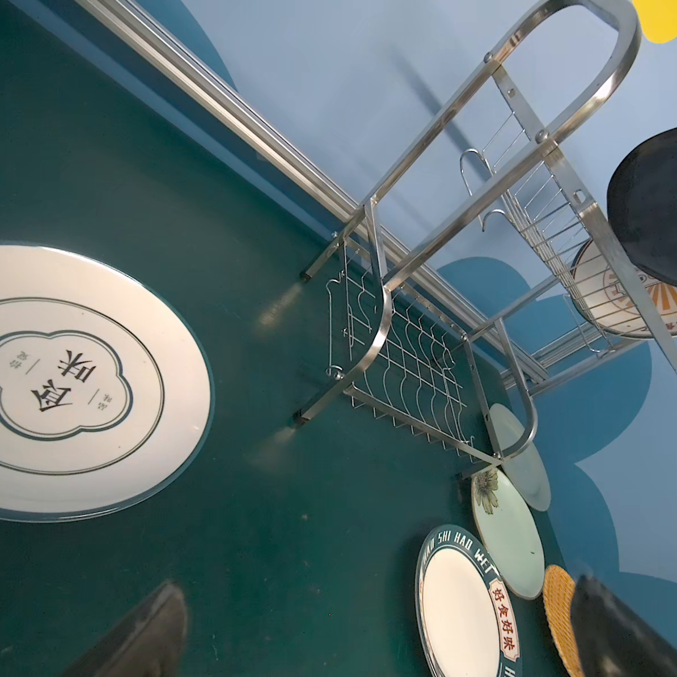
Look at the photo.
Figure out the distance from the fingertips to the cream plate seen at (29,384).
A. 11.2 in B. 20.7 in

A. 11.2 in

